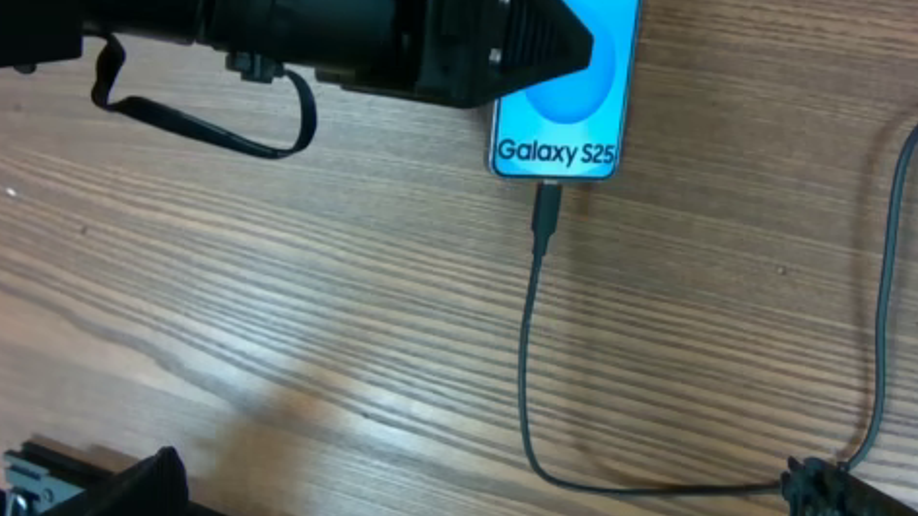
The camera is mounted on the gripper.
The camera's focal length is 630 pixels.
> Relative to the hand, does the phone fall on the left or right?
Right
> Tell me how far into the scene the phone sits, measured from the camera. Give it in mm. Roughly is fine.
288 mm
